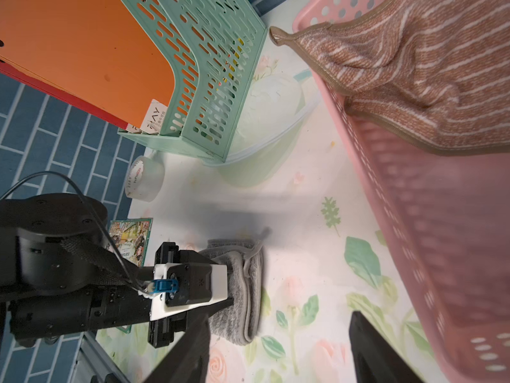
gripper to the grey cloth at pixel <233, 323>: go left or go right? The answer is left.
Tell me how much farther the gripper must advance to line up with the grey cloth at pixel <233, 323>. 12.5 centimetres forward.
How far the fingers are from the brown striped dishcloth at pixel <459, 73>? 25.0 centimetres away.
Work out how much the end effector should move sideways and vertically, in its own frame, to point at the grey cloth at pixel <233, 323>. Shift 5.5 centimetres left and 18.2 centimetres down.
